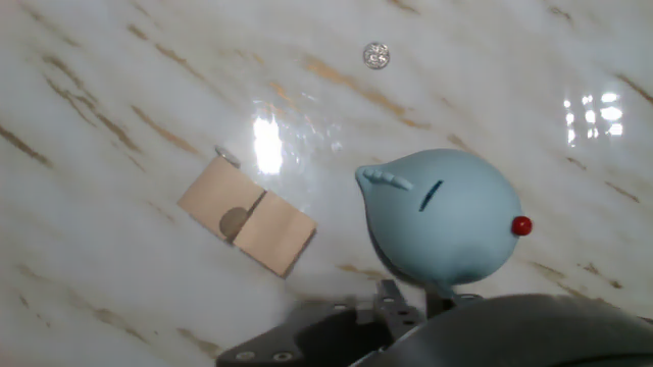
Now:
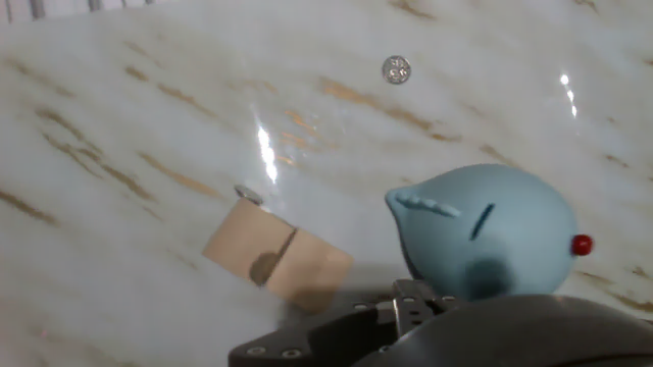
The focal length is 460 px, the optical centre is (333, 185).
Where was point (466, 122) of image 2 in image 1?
[438, 112]
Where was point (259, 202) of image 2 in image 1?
[237, 164]
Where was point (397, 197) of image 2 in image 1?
[364, 173]
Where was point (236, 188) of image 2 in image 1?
[215, 148]
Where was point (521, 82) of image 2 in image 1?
[494, 80]
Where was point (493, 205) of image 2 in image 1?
[442, 181]
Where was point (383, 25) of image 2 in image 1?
[370, 14]
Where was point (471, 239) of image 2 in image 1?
[421, 210]
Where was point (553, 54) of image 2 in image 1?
[526, 57]
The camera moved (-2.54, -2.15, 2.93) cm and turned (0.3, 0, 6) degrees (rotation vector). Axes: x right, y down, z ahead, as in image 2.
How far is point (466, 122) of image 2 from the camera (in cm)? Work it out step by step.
In image 1: (438, 112)
Lens distortion: small
Corrected for the turn = (438, 112) rotated by (-0.3, 0, -6) degrees = (430, 104)
Parallax in x = 430 - 466 = -36 px
Pixels from centre = 430 - 333 = 97 px
Depth = (focal length × move right - pixels from centre × move ahead) / parallax = (460 × (-2.54) - 97 × 2.93) / (-36) = (-1168.4 - 284.21) / (-36) = -1452.61 / (-36) = 40.4 cm
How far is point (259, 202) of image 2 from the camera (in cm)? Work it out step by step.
In image 1: (237, 164)
Lens distortion: small
Corrected for the turn = (237, 164) rotated by (-0.3, 0, -6) degrees = (235, 177)
Parallax in y = 177 - 202 = -25 px
Pixels from centre = 177 - 185 = -8 px
Depth = (focal length × move down - pixels from centre × move ahead) / parallax = (460 × (-2.15) - (-8) × 2.93) / (-25) = (-989 - (-23.44)) / (-25) = -965.56 / (-25) = 38.6 cm
